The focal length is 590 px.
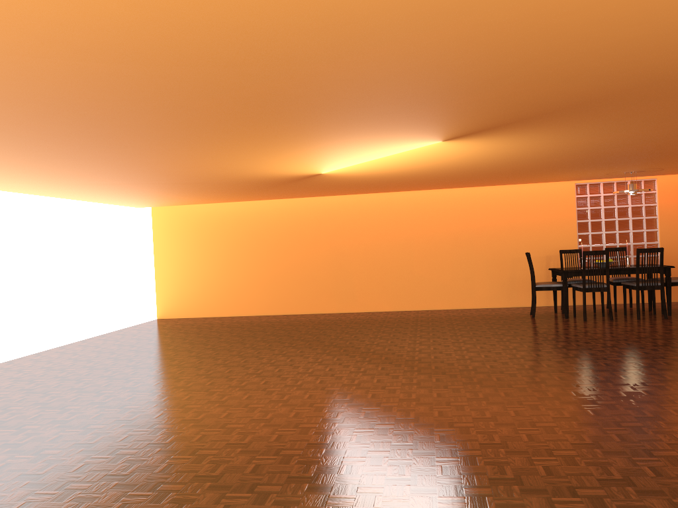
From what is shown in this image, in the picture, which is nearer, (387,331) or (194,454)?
(194,454)

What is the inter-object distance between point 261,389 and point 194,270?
17.3 ft

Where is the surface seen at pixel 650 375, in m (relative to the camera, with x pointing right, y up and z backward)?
(2.12, -0.83, -4.00)

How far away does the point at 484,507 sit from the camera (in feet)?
7.04

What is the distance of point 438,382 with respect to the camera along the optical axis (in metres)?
4.09

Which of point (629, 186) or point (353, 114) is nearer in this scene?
point (353, 114)

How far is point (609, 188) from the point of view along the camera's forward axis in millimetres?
8196

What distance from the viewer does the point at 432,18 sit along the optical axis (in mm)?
1939

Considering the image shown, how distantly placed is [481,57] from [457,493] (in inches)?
68.1

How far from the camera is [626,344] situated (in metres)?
5.14

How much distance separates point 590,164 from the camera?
6113 millimetres

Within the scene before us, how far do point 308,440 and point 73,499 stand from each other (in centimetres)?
110

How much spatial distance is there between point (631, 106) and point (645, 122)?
60cm

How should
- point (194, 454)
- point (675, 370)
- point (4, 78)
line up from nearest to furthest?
1. point (4, 78)
2. point (194, 454)
3. point (675, 370)

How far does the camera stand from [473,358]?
4.89 meters

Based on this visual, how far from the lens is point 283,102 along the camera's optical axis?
2.94 metres

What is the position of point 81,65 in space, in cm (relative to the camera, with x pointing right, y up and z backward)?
(-98, 72, -223)

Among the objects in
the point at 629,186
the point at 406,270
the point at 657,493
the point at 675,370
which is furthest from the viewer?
the point at 406,270

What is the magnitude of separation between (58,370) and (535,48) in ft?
15.8

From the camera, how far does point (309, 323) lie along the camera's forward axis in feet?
25.2

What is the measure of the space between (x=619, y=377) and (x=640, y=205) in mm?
4981

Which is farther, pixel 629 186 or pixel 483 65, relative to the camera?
pixel 629 186

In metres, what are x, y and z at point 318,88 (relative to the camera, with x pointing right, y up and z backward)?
(-0.09, 0.77, -2.72)
